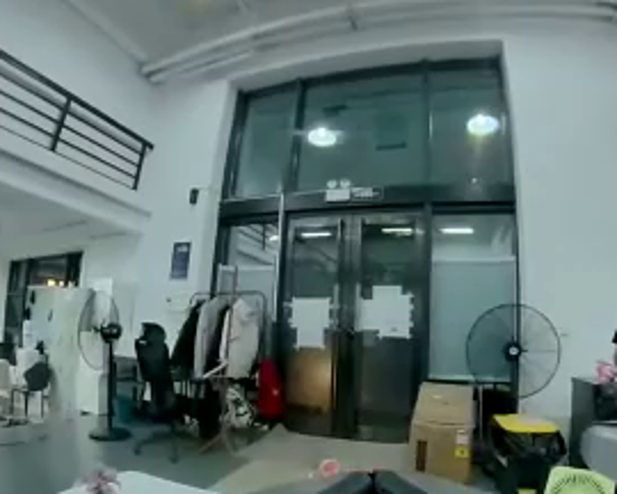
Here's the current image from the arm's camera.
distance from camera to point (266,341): 13.9 feet
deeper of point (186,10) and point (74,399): point (186,10)
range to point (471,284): 11.7 feet
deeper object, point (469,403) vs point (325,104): point (325,104)
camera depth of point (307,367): 13.3 feet
